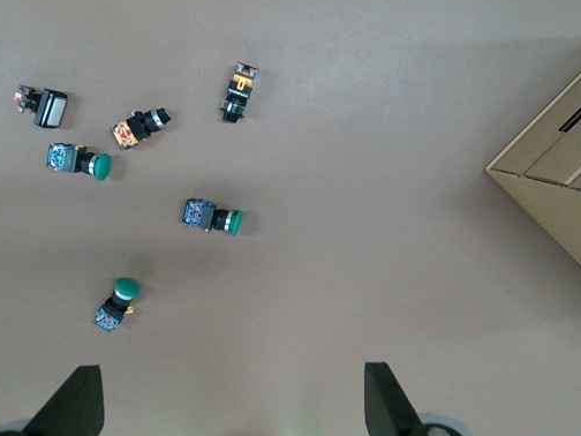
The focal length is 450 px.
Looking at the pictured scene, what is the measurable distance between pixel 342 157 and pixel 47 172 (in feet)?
1.372

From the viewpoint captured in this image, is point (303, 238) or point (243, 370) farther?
point (243, 370)

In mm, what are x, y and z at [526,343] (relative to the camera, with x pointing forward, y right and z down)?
(700, 357, 190)

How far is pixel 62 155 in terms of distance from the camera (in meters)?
0.577

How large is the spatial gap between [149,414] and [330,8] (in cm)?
66.2

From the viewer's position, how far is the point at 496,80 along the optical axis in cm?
61.0

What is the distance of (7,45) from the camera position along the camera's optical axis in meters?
0.570

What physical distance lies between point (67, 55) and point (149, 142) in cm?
15.8

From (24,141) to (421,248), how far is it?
23.05 inches

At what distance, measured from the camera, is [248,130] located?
0.611 meters

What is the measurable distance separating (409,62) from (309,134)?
16.3 centimetres

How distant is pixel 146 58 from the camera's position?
22.96 inches

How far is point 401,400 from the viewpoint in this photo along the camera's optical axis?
0.125 m

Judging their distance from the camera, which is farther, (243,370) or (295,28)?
(243,370)

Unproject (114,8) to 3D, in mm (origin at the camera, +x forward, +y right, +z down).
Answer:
(567, -232, -277)

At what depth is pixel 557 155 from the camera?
1.713ft

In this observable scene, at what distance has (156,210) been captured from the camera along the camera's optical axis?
0.630 m

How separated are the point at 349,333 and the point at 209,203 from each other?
29.0cm

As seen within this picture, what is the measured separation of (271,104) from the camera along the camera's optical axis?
1.983 ft

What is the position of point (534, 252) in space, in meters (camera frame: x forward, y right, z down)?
(0.668, 0.353, 0.049)
